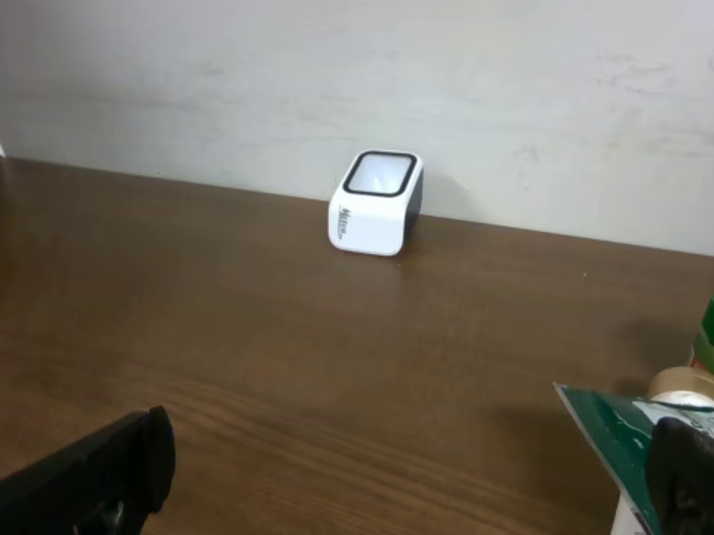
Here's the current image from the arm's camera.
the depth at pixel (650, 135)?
50.0 cm

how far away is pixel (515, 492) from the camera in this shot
27.6 cm

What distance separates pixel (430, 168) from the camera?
62.5 cm

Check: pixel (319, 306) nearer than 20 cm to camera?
no

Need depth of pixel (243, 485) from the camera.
29.5 cm

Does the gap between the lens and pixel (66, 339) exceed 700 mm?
no

